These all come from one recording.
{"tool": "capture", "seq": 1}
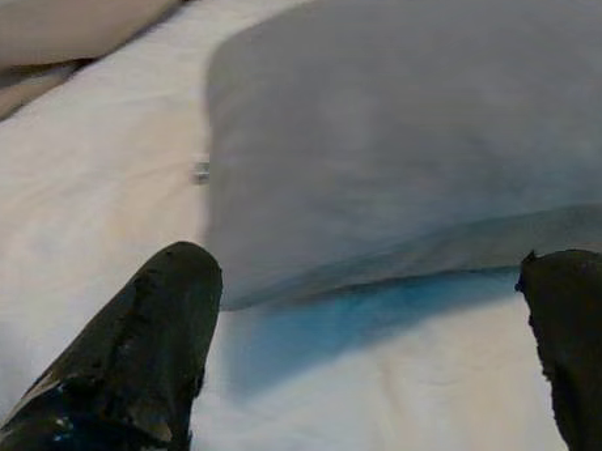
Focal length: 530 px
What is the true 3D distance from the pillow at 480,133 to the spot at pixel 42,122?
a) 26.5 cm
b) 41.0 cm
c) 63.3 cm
b)
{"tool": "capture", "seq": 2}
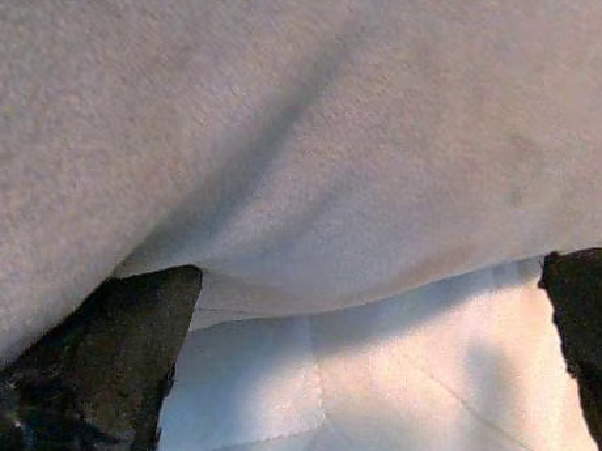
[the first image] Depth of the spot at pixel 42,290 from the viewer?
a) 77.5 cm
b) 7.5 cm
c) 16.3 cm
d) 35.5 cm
d)
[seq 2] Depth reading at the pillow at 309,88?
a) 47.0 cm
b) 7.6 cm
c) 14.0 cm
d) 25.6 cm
b)
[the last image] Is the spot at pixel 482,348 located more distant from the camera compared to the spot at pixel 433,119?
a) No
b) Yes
b)
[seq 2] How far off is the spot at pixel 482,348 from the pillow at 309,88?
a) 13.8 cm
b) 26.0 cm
a)
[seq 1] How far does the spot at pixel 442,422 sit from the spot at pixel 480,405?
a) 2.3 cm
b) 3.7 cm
a)
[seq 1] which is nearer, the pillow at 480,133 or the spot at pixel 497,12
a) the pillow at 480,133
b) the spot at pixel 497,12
a)
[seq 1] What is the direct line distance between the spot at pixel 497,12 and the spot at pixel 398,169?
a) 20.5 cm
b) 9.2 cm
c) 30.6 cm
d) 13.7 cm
d)
